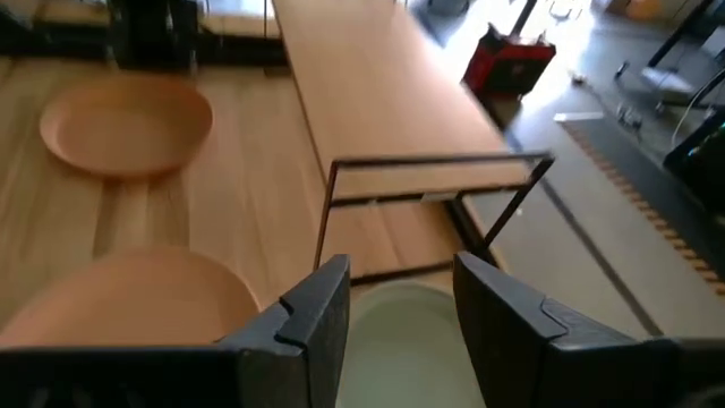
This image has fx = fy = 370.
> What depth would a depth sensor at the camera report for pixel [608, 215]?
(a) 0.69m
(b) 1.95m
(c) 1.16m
b
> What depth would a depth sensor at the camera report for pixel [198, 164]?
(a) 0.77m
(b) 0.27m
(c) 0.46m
c
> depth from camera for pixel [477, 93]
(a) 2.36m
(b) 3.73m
a
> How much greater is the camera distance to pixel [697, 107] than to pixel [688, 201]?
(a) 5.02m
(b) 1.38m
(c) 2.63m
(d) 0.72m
d
